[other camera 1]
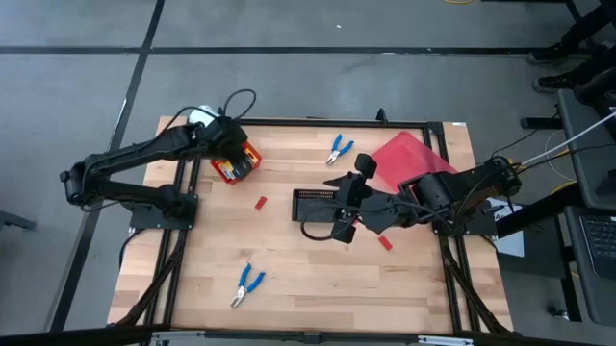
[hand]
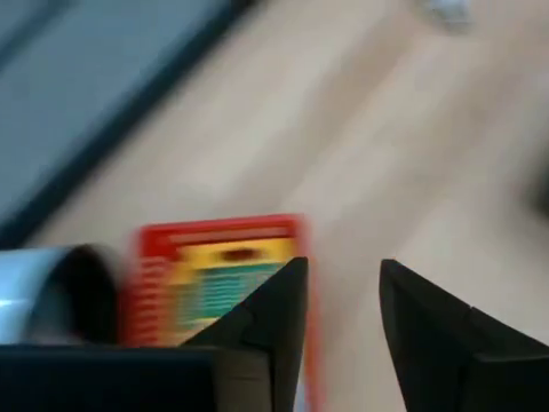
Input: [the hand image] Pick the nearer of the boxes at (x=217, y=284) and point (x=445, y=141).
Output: the boxes at (x=217, y=284)
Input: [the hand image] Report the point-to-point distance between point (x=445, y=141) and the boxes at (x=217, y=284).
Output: roughly 0.221m
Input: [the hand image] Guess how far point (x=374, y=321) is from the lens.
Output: roughly 0.273m
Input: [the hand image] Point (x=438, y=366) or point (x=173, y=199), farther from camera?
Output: point (x=173, y=199)
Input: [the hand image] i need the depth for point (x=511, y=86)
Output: roughly 0.315m
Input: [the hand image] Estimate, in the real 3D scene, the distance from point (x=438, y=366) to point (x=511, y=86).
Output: roughly 0.340m
